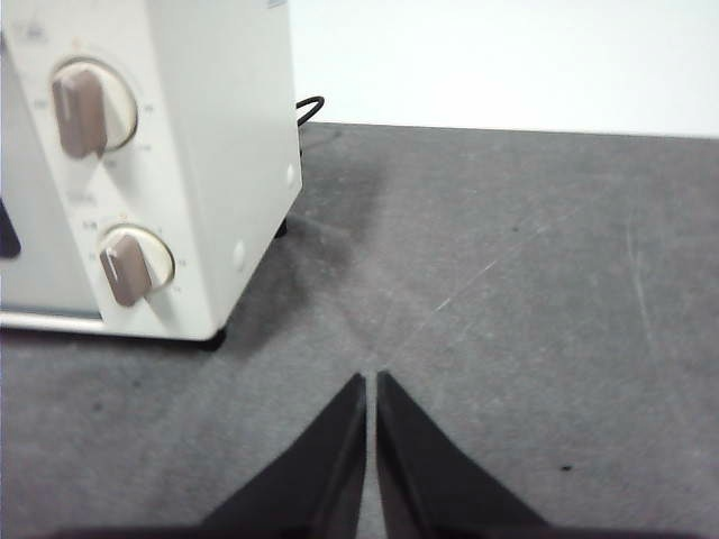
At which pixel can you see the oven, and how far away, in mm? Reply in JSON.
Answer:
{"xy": [170, 157], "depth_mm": 223}

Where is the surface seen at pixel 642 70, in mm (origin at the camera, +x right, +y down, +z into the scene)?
(325, -236, 605)

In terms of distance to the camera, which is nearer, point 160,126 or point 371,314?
point 160,126

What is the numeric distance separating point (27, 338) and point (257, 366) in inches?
5.95

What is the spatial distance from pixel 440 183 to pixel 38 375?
1.267ft

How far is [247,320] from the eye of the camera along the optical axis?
0.337 m

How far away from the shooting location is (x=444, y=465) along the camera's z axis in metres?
0.079

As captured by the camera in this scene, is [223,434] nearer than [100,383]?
Yes

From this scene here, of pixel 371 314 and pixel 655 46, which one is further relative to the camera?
pixel 655 46

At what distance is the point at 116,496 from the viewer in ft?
0.755

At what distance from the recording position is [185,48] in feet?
0.719

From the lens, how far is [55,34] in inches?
7.71

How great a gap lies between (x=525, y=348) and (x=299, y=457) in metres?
0.257

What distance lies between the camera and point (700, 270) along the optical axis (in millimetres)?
390

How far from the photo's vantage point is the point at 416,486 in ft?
0.243

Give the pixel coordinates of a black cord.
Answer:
[309,110]

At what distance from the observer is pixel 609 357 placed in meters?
0.307

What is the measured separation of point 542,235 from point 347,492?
38.3cm

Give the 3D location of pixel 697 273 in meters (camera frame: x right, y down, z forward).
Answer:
(0.249, 0.004, 0.386)
